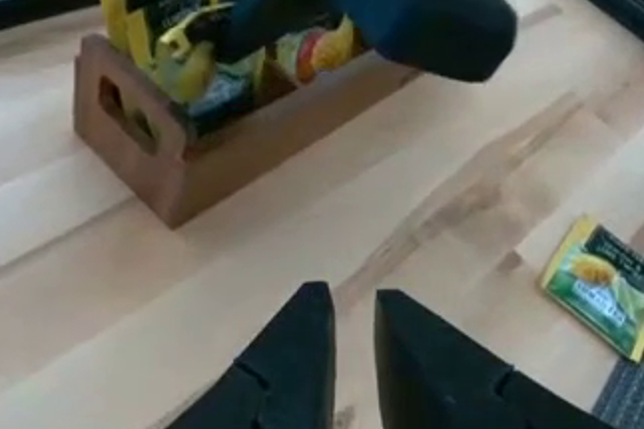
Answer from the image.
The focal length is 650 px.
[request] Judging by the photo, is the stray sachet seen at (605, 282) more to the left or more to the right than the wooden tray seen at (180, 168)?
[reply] right
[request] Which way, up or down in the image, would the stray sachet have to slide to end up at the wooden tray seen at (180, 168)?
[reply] up
